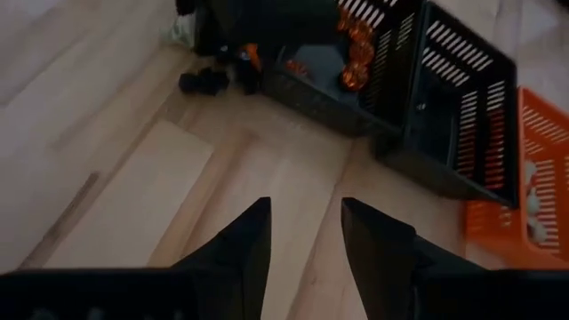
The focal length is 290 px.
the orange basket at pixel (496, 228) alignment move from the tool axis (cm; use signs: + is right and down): 15.9, 7.3
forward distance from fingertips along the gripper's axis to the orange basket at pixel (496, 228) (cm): 10.2
